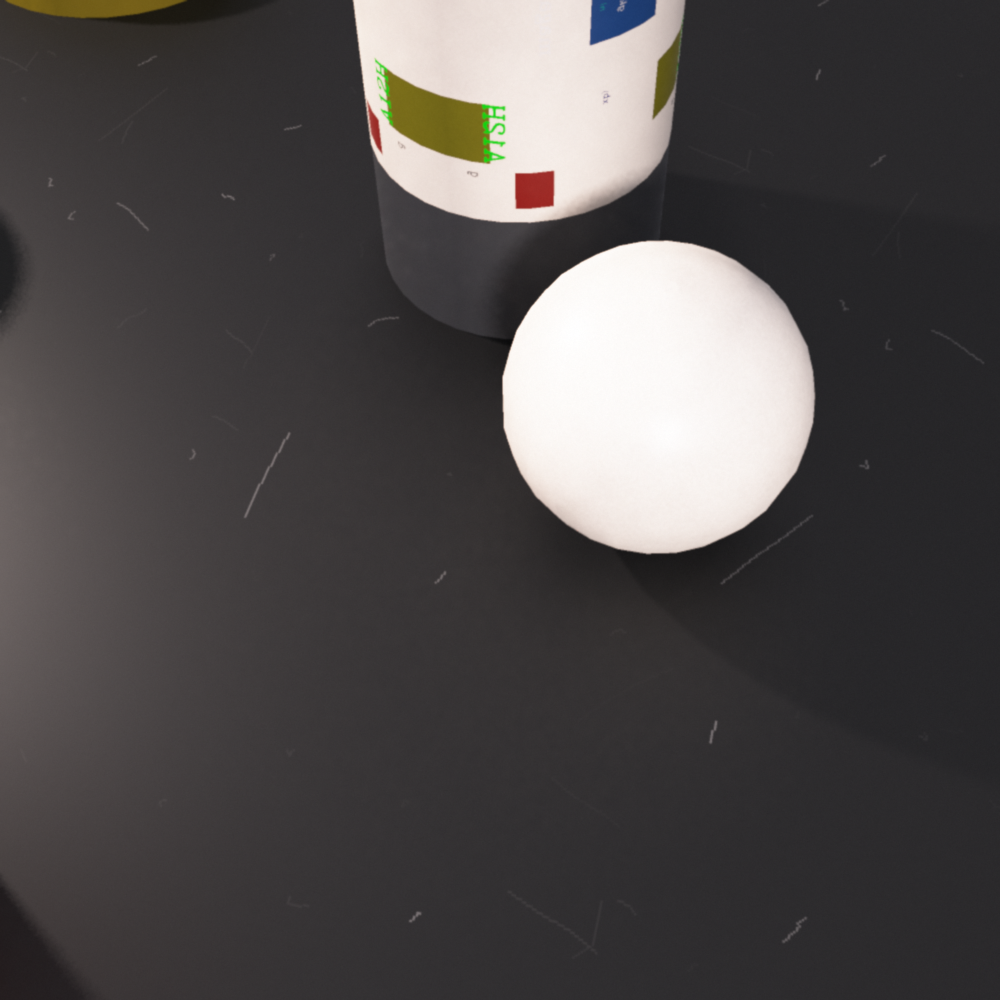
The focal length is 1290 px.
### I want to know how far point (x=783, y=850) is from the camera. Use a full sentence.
From the look of it, point (x=783, y=850) is 25.3 cm from the camera.

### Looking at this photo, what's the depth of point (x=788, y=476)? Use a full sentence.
Point (x=788, y=476) lies at roughly 26.7 cm from the camera.

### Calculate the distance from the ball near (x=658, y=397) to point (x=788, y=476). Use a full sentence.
The estimated distance from point (x=788, y=476) to the ball near (x=658, y=397) is 4.0 cm.

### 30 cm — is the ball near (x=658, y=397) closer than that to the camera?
Yes

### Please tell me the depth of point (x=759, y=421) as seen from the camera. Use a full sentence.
The depth at point (x=759, y=421) is 25.0 cm.

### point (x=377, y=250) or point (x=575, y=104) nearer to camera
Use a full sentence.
Between point (x=377, y=250) and point (x=575, y=104), the one more in the foreground is point (x=575, y=104).

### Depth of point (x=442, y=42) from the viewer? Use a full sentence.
Looking through the camera, point (x=442, y=42) is about 26.8 cm away.

